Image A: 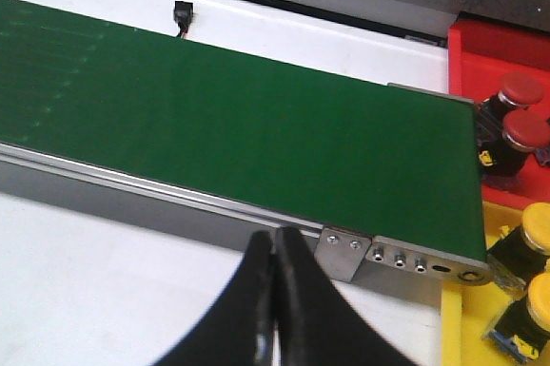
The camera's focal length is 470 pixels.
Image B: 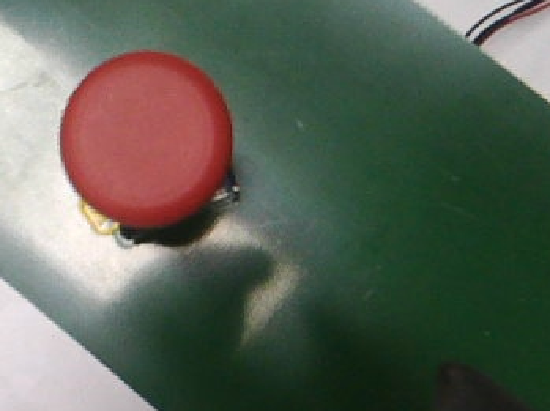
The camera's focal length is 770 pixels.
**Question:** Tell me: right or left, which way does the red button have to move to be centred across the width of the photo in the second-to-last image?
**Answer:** left

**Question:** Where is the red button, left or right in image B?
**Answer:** left

